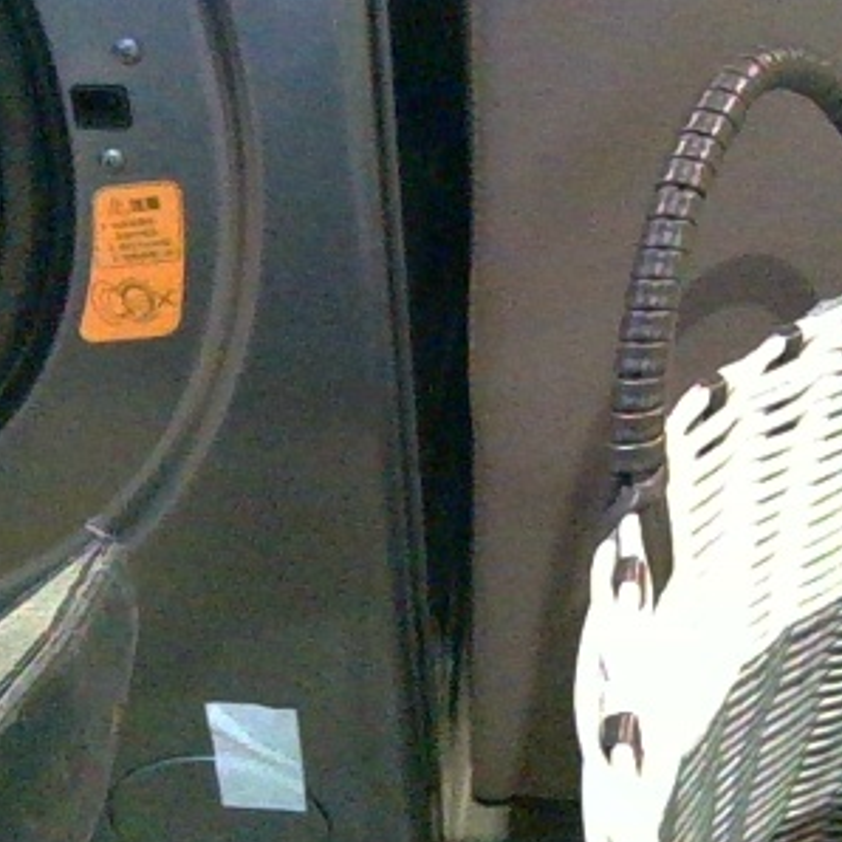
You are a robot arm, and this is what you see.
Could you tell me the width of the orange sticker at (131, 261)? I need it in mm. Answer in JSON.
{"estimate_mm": 33}

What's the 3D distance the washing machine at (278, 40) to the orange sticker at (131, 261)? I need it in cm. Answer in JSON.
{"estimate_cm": 9.7}

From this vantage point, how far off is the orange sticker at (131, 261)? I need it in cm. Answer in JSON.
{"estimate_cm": 38.0}

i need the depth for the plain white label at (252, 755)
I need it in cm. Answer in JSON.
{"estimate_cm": 50.0}

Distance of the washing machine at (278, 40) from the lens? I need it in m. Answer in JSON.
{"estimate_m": 0.336}

